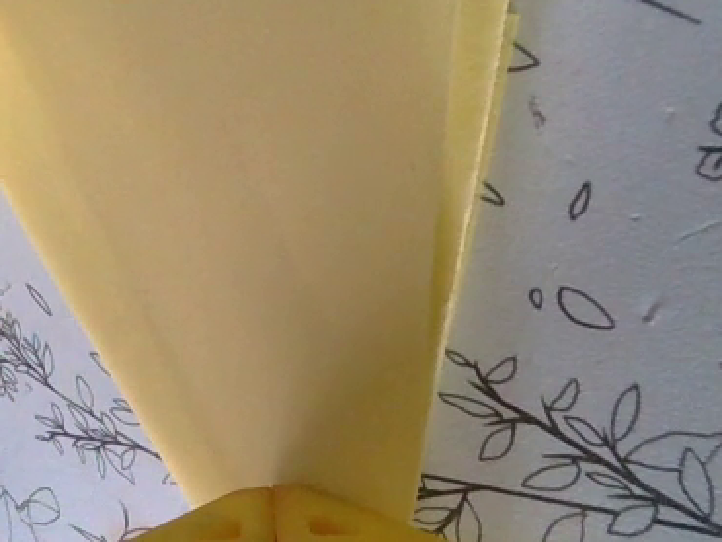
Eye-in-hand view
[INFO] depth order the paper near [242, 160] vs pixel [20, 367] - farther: Pixel [20, 367]
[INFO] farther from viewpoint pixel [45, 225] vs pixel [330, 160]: Pixel [45, 225]
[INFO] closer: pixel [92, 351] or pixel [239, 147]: Pixel [239, 147]
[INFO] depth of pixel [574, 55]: 0.064 m
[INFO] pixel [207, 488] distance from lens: 0.098 m
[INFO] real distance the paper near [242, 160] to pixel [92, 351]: 0.040 m
